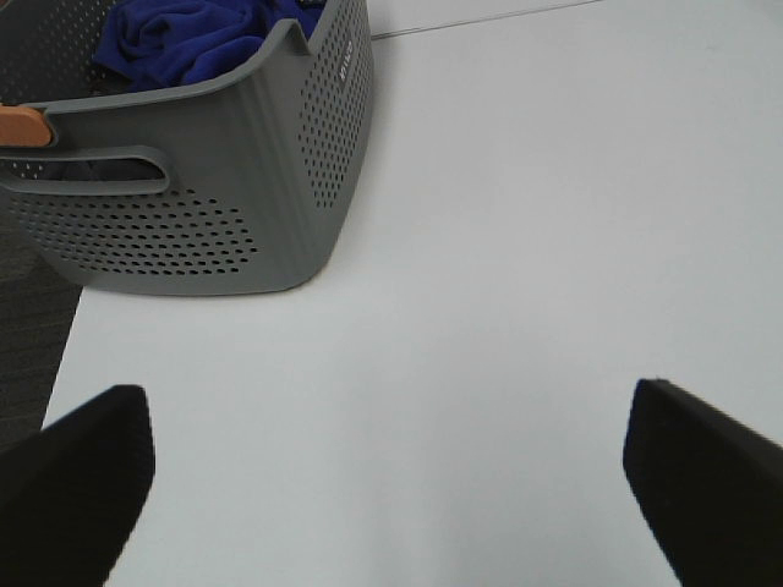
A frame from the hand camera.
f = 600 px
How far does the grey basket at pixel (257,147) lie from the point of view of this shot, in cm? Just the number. 35.9
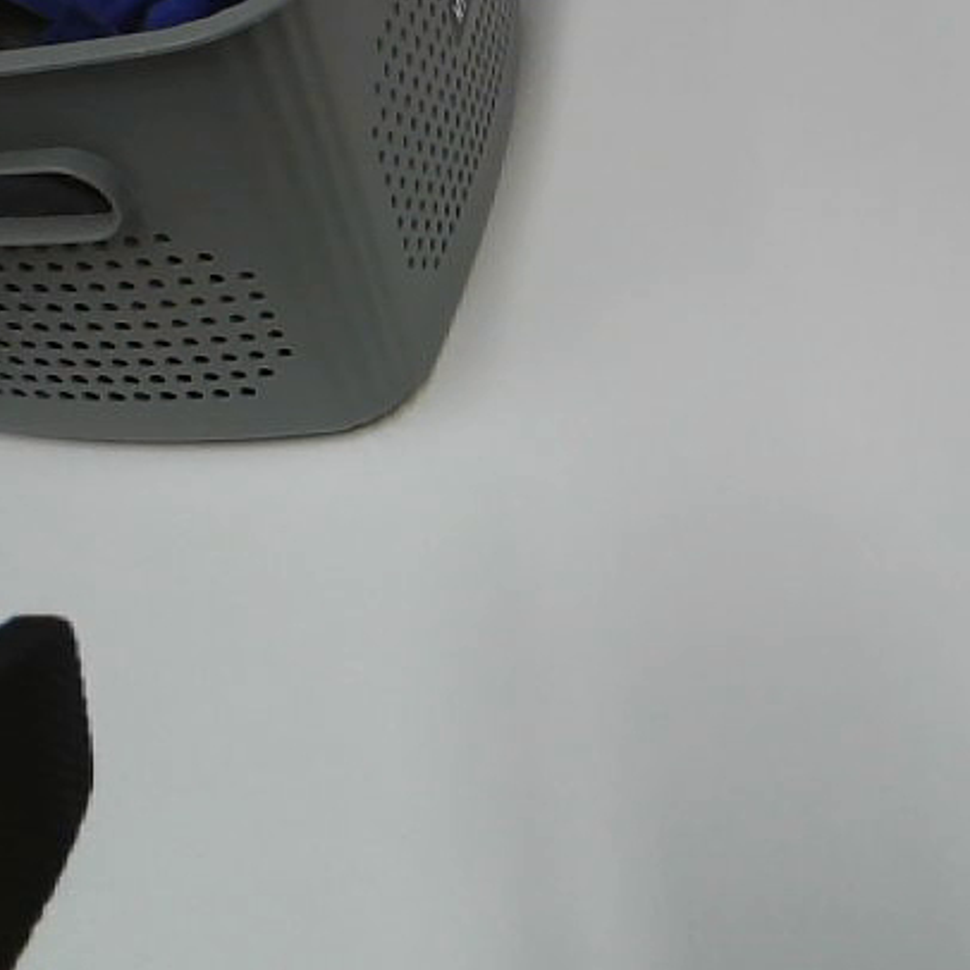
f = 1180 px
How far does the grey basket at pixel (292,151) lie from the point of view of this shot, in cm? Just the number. 35.9
